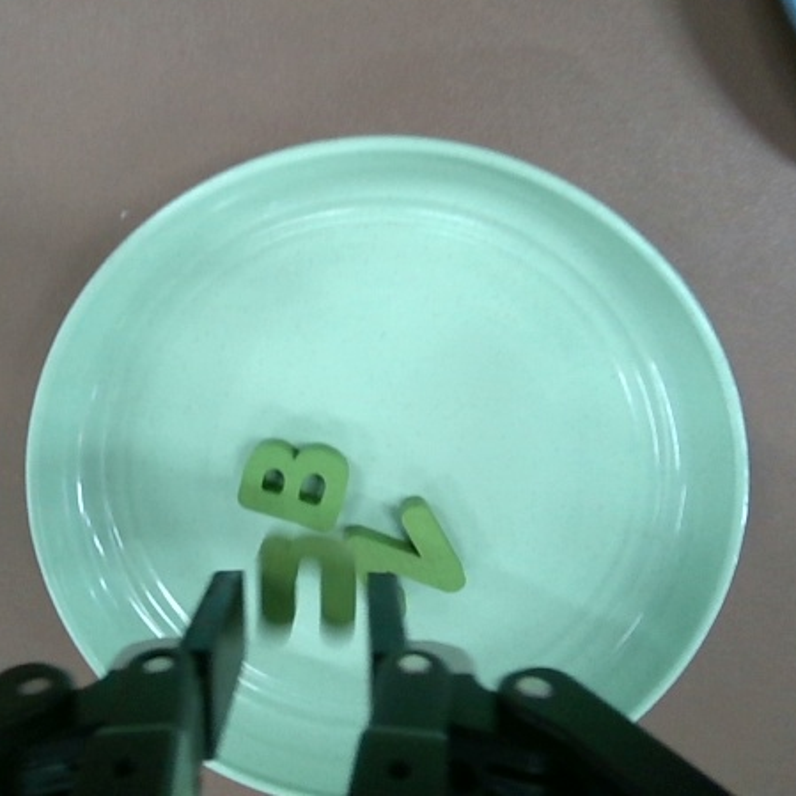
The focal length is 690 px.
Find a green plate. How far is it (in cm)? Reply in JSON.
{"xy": [483, 335], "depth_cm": 19.8}
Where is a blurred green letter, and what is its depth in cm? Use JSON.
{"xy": [309, 552], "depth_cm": 19.5}
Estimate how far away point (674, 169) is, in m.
0.190
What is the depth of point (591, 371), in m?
0.198
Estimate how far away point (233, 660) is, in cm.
14.6
